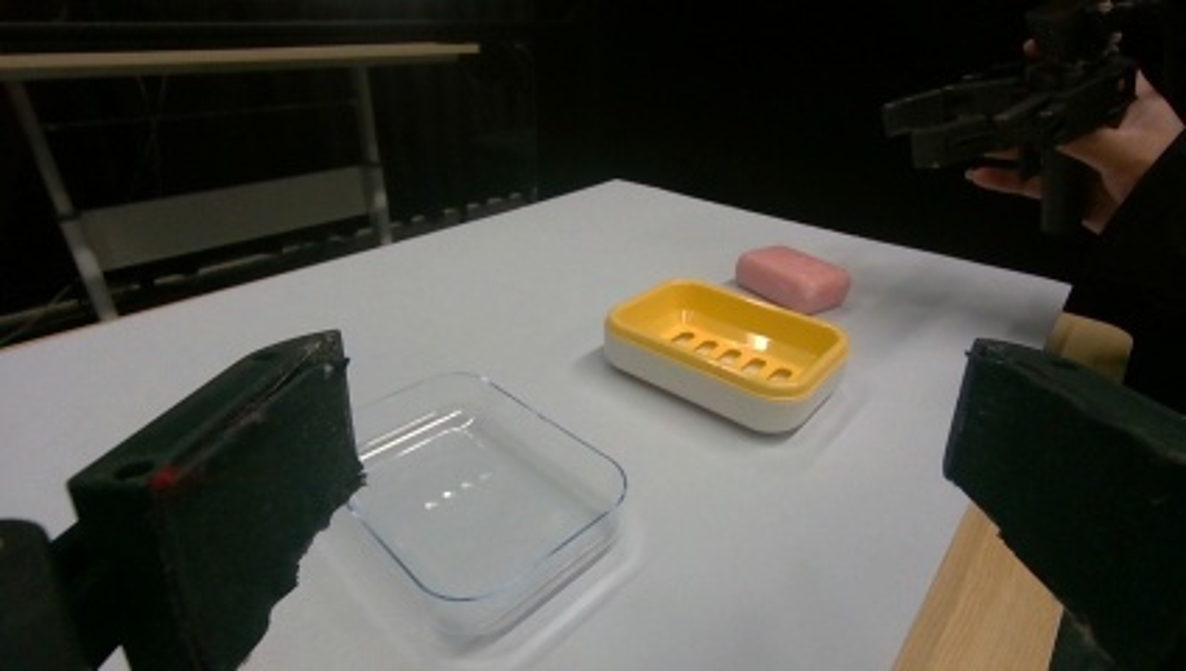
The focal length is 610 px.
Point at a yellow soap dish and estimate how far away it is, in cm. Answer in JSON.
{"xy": [756, 350], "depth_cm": 38.8}
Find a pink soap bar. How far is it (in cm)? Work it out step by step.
Position in the image: (795, 280)
Edges: (739, 257), (843, 299)
Apparent size = √((843 - 739)² + (299 - 257)²) = 112 px
Actual size ≈ 8.5 cm
Depth = focal length × actual size / apparent size = 610 × 8.5 / 112 = 46.3 cm
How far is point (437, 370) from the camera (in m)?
0.381
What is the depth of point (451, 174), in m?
2.488
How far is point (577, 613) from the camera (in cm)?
23.0
